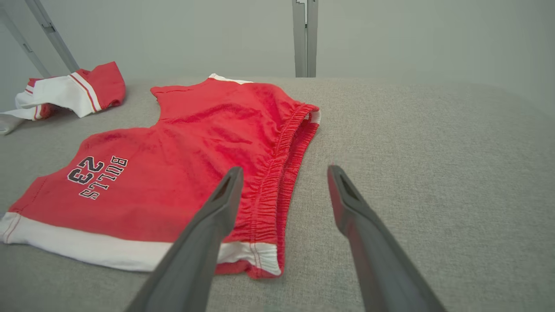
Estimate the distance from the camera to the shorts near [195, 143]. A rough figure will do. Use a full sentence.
The shorts near [195, 143] sit 226 mm from the camera.
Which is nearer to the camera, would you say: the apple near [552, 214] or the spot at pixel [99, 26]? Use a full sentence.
I don't see any apple in this image.
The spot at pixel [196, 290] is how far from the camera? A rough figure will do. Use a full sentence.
The distance from the camera to the spot at pixel [196, 290] is 62 mm.
